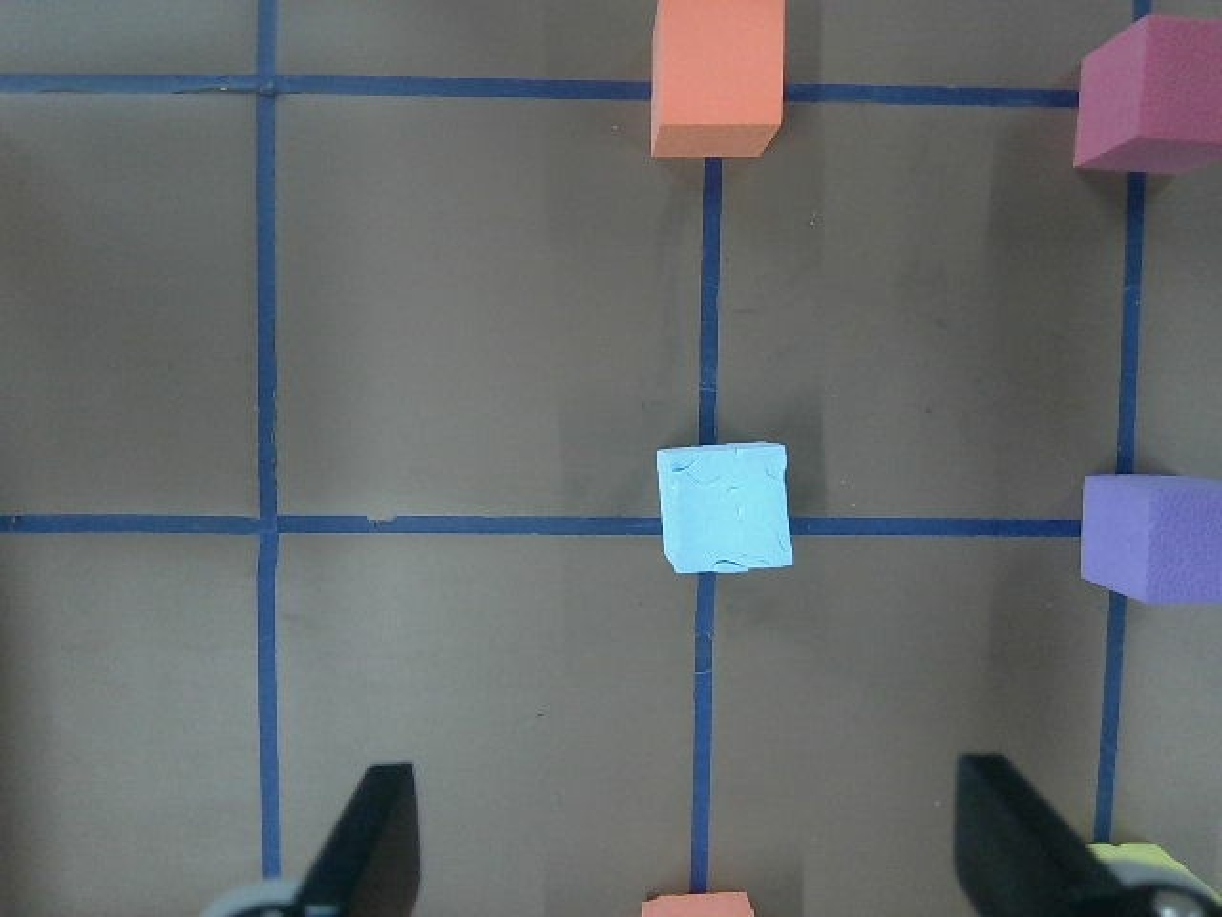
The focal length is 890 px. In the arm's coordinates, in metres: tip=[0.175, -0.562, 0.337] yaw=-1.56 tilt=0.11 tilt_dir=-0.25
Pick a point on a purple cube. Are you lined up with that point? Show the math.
Purple cube: at (1150, 535)
Where the gripper would land: (622, 557)
Gap right in the image: about 0.262 m
Gap up in the image: about 0.011 m
Image right, in the arm's axes = (cos(yaw), sin(yaw)) = (cos(-1.56), sin(-1.56)) = (0.011, -1.000)
Image up, in the arm's axes = (-sin(yaw), cos(yaw)) = (1.000, 0.011)
Move = gap right * image right + gap up * image up = 0.262 * (0.011, -1.000) + 0.011 * (1.000, 0.011) = (0.014, -0.262) m
Goal = tip + move = (0.175, -0.562) + (0.014, -0.262) = (0.189, -0.824) m
Distance to move = sqrt(0.014^2 + (-0.262)^2) = 0.262 m
Lined up (within 0.02 m)? 0.262 >= 0.02, so no
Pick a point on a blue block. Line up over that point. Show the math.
Blue block: at (724, 509)
Where the gripper would land: (622, 557)
Gap right in the image: about 0.049 m
Gap up in the image: about 0.029 m
Image right, in the arm's axes = (cos(yaw), sin(yaw)) = (cos(-1.56), sin(-1.56)) = (0.011, -1.000)
Image up, in the arm's axes = (-sin(yaw), cos(yaw)) = (1.000, 0.011)
Move = gap right * image right + gap up * image up = 0.049 * (0.011, -1.000) + 0.029 * (1.000, 0.011) = (0.030, -0.049) m
Goal = tip + move = (0.175, -0.562) + (0.030, -0.049) = (0.205, -0.611) m
Distance to move = sqrt(0.030^2 + (-0.049)^2) = 0.057 m
Lined up before moving (within 0.02 m)? 0.057 >= 0.02, so no
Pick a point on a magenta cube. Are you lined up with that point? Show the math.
Magenta cube: at (1146, 94)
Where the gripper would land: (622, 557)
Gap right in the image: about 0.257 m
Gap up in the image: about 0.227 m
Image right, in the arm's axes = (cos(yaw), sin(yaw)) = (cos(-1.56), sin(-1.56)) = (0.011, -1.000)
Image up, in the arm's axes = (-sin(yaw), cos(yaw)) = (1.000, 0.011)
Move = gap right * image right + gap up * image up = 0.257 * (0.011, -1.000) + 0.227 * (1.000, 0.011) = (0.230, -0.255) m
Goal = tip + move = (0.175, -0.562) + (0.230, -0.255) = (0.405, -0.817) m
Distance to move = sqrt(0.230^2 + (-0.255)^2) = 0.343 m
Lined up (within 0.02 m)? 0.343 >= 0.02, so no
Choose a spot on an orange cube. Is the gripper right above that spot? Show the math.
Orange cube: at (716, 75)
Where the gripper would land: (622, 557)
Gap right in the image: about 0.048 m
Gap up in the image: about 0.238 m
Image right, in the arm's axes = (cos(yaw), sin(yaw)) = (cos(-1.56), sin(-1.56)) = (0.011, -1.000)
Image up, in the arm's axes = (-sin(yaw), cos(yaw)) = (1.000, 0.011)
Move = gap right * image right + gap up * image up = 0.048 * (0.011, -1.000) + 0.238 * (1.000, 0.011) = (0.239, -0.045) m
Goal = tip + move = (0.175, -0.562) + (0.239, -0.045) = (0.414, -0.607) m
Distance to move = sqrt(0.239^2 + (-0.045)^2) = 0.243 m
Lined up (within 0.02 m)? 0.243 >= 0.02, so no
